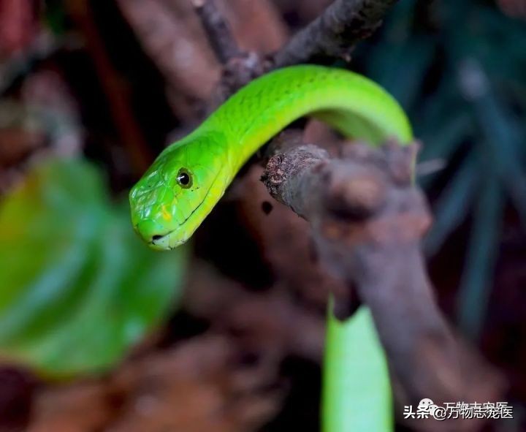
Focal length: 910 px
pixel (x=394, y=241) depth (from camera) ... 29.2 cm.
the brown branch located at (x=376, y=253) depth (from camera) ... 29.3 cm.
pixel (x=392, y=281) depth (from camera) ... 28.8 cm.
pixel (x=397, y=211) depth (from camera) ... 29.6 cm.
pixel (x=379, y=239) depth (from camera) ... 29.3 cm.
